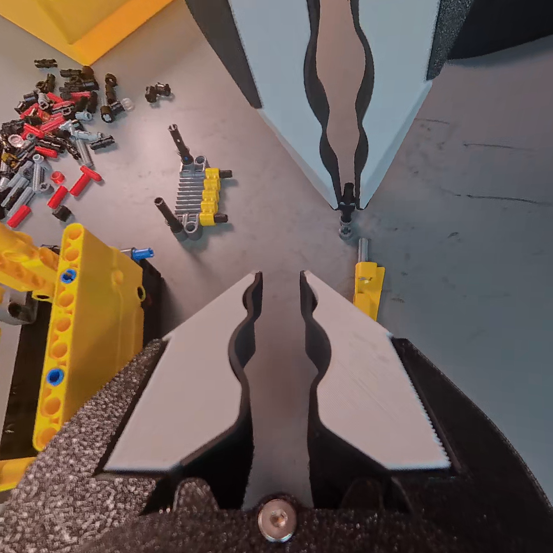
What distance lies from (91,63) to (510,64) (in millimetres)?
301

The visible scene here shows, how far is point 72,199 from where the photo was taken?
224 mm

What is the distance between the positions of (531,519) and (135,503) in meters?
0.07

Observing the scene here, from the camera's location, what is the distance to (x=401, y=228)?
18.5 centimetres

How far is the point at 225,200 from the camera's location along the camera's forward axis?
209mm

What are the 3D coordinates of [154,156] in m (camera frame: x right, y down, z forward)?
(-0.080, -0.077, 0.231)

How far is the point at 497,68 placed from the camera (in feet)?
0.74

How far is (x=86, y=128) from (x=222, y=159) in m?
0.11

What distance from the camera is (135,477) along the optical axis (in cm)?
5.9

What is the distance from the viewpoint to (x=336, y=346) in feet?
0.30

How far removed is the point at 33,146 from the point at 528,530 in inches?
12.25

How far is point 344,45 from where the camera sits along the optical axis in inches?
10.04

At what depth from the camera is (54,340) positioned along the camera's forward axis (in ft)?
0.33

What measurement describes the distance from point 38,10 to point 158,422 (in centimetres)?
30.3

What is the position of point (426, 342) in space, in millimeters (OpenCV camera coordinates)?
(73, 33, 156)

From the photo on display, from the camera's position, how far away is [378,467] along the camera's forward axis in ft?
0.20

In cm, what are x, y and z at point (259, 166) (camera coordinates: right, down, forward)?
(-1.0, -6.7, 21.7)
